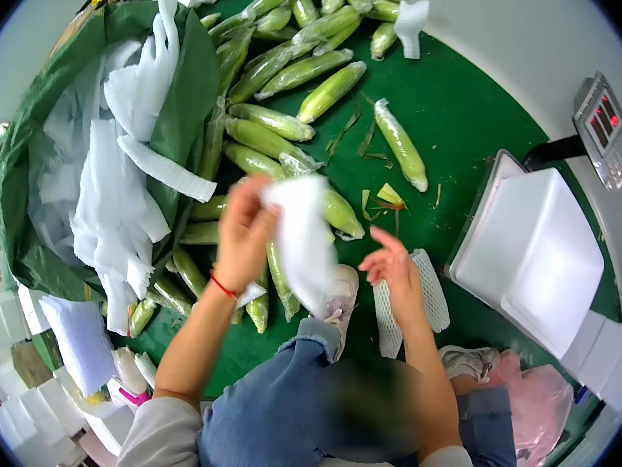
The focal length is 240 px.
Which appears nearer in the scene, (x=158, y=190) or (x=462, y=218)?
(x=158, y=190)

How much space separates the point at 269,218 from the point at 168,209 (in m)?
0.269

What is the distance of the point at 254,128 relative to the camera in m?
0.477

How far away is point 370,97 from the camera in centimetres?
51.3

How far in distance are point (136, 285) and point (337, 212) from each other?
0.410m

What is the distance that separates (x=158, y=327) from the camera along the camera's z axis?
629 millimetres

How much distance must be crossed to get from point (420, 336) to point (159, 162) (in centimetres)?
49.1

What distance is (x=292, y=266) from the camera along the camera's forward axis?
299 mm

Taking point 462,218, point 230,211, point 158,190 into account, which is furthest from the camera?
point 462,218

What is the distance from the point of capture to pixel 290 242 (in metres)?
0.284

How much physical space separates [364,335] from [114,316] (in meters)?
0.554

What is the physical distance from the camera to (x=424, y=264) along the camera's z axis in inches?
19.21

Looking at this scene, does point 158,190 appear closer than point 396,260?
No

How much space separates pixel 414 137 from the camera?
515 mm

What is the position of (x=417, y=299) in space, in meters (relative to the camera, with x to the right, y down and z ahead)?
(0.139, 0.086, 0.282)

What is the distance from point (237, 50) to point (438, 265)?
712mm

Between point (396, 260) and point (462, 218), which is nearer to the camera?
point (396, 260)

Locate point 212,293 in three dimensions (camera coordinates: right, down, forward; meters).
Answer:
(-0.116, 0.072, 0.263)

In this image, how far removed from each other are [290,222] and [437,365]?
280 millimetres

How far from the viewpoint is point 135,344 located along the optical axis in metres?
0.645

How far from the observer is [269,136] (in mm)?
484

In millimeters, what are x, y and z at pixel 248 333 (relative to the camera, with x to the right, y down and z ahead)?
(-166, 269, 590)

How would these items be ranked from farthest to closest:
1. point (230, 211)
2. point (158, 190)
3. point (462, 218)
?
point (462, 218) → point (158, 190) → point (230, 211)
